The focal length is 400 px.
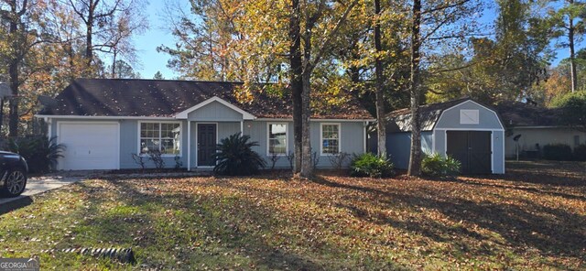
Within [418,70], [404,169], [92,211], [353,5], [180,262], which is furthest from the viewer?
[404,169]

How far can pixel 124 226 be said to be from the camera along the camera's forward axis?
21.0 ft

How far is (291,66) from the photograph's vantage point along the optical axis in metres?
13.3

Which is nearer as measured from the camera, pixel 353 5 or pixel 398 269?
pixel 398 269

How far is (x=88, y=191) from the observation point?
9.89m

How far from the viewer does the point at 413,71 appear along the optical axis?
1460cm

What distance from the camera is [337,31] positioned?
1230 cm

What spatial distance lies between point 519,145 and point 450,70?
18.0 m

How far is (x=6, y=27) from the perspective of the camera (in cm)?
2334

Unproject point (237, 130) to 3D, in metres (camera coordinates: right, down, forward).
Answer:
(-2.37, -0.22, 17.08)

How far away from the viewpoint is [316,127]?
17625mm

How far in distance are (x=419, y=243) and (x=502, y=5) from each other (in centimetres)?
1491

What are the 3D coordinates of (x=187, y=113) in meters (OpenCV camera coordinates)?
(-4.16, -0.85, 15.67)

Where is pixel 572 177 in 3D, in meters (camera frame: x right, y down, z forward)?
(11.08, 1.65, 15.79)

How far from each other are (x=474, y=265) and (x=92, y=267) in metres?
4.89

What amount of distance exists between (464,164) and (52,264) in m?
16.1

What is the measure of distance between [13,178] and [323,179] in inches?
331

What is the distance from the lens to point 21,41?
2245 cm

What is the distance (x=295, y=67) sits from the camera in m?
13.3

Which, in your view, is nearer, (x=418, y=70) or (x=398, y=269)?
(x=398, y=269)

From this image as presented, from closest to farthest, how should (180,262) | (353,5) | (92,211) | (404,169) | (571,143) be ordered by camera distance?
1. (180,262)
2. (92,211)
3. (353,5)
4. (404,169)
5. (571,143)

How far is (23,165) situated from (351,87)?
38.9 ft

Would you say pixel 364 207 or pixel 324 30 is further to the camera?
pixel 324 30
